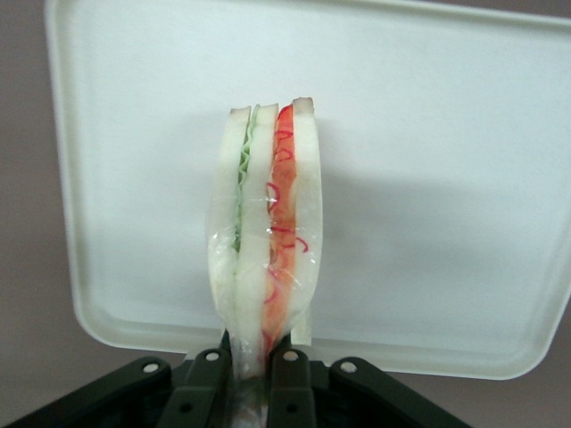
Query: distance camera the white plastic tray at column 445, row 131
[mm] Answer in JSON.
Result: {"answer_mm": 237}
